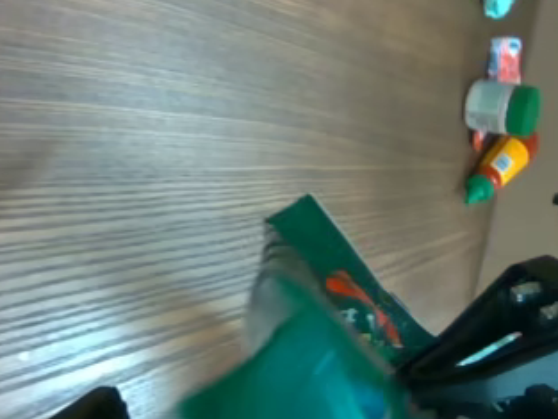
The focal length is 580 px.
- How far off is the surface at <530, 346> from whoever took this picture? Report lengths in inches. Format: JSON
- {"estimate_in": 6.8}
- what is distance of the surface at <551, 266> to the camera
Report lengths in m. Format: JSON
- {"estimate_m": 0.206}
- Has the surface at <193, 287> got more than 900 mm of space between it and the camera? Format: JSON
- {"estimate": false}
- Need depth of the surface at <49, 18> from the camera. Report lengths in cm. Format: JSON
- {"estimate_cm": 30.1}
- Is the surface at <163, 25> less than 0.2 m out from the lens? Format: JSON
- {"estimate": false}
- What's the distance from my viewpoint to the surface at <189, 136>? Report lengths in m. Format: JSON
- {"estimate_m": 0.393}
